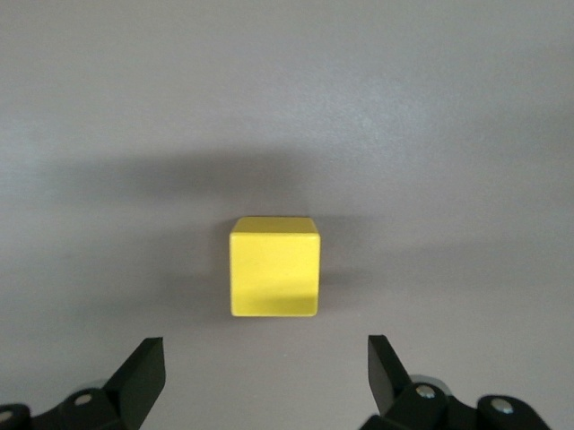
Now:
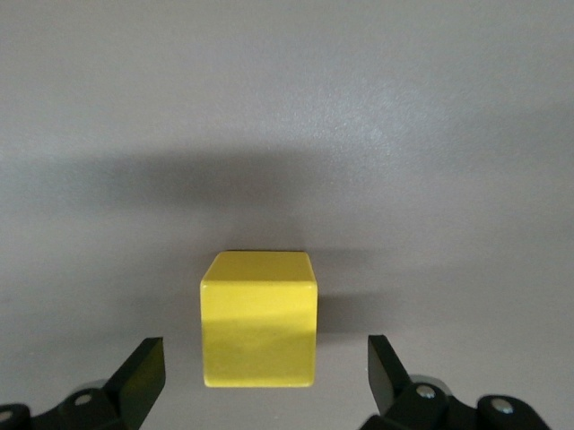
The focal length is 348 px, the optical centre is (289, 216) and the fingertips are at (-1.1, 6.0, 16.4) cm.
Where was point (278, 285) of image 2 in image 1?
[290, 236]
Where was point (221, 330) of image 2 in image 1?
[246, 270]
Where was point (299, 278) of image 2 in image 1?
[306, 231]
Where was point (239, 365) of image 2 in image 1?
[259, 299]
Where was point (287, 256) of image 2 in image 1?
[295, 219]
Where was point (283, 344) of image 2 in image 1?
[293, 282]
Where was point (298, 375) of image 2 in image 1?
[304, 307]
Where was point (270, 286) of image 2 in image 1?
[284, 237]
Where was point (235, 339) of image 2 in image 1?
[256, 278]
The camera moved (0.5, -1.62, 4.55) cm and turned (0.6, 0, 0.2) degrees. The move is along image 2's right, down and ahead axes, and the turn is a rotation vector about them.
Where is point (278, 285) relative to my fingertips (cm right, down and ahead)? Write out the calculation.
Same point in image 1: (290, 236)
Lens distortion: small
Without the rotation = (290, 236) rotated by (-0.6, 0, -0.2) degrees = (290, 240)
Disparity in y = 240 - 285 = -45 px
Pixels from centre = 240 - 216 = 24 px
Depth = (focal length × move down - pixels from centre × move ahead) / disparity = (348 × (-1.62) - 24 × 4.55) / (-45) = (-563.76 - 109.2) / (-45) = -672.96 / (-45) = 15.0 cm
Right of the camera = (x - centre x) × depth / focal length = (278 - 289) × 15.0 / 348 = -0.5 cm
Down from the camera = (y - centre y) × depth / focal length = (285 - 216) × 15.0 / 348 = 3.0 cm
From the fingertips = (right, down, depth) - fingertips = (-0.5, 3.0, 15.0) - (-1.1, 6.0, 16.4) = (0.6, -3.0, -1.4) cm
Between the fingers? no
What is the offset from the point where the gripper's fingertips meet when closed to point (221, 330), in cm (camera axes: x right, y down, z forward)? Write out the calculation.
Same point in image 1: (246, 270)
Lens distortion: small
Without the rotation = (246, 270) rotated by (-0.6, 0, -0.2) degrees = (246, 274)
Disparity in y = 274 - 330 = -56 px
Pixels from centre = 274 - 216 = 58 px
Depth = (focal length × move down - pixels from centre × move ahead) / disparity = (348 × (-1.62) - 58 × 4.55) / (-56) = (-563.76 - 263.9) / (-56) = -827.66 / (-56) = 14.8 cm
Right of the camera = (x - centre x) × depth / focal length = (221 - 289) × 14.8 / 348 = -2.9 cm
Down from the camera = (y - centre y) × depth / focal length = (330 - 216) × 14.8 / 348 = 4.8 cm
From the fingertips = (right, down, depth) - fingertips = (-2.9, 4.8, 14.8) - (-1.1, 6.0, 16.4) = (-1.8, -1.2, -1.6) cm
Between the fingers? maybe
